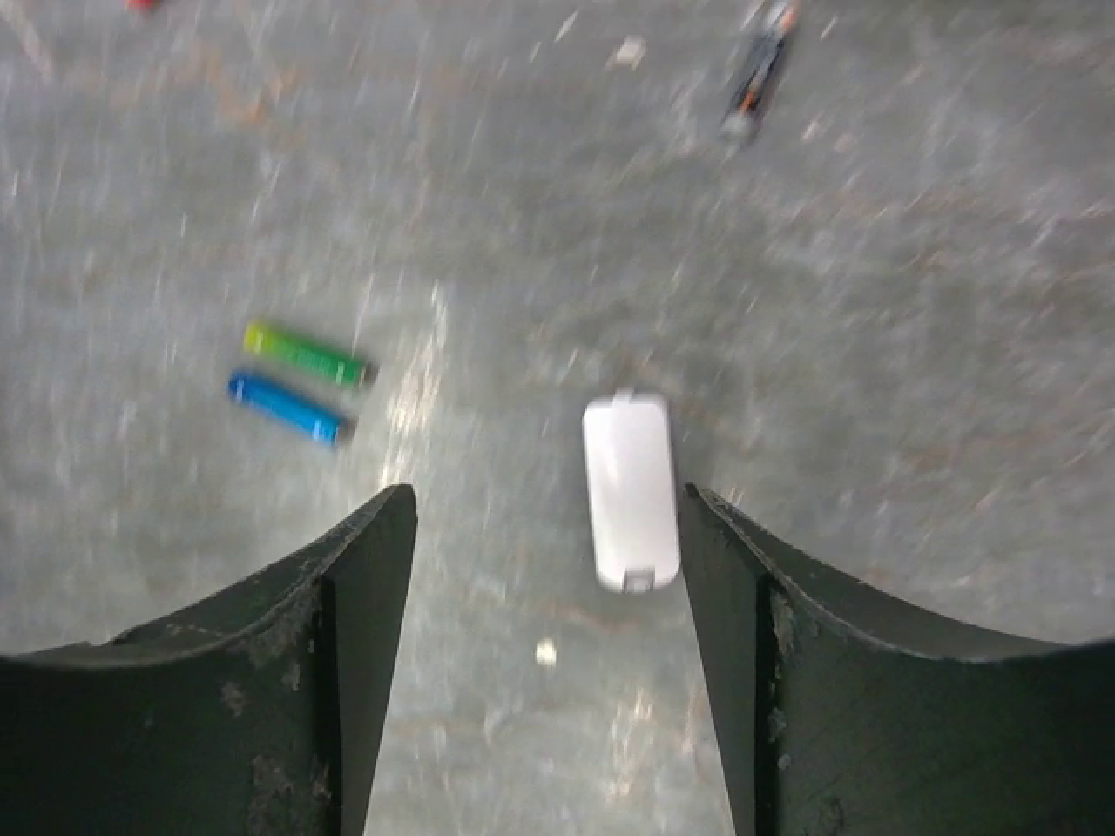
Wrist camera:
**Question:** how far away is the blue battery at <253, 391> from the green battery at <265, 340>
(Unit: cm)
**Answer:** 1.8 cm

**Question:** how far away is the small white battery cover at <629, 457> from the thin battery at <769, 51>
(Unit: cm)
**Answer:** 13.7 cm

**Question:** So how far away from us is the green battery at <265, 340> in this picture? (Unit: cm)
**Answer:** 23.1 cm

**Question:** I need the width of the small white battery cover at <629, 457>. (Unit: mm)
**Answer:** 28 mm

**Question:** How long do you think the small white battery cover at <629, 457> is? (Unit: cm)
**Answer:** 6.6 cm

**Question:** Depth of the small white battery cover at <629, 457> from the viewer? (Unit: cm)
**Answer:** 22.4 cm

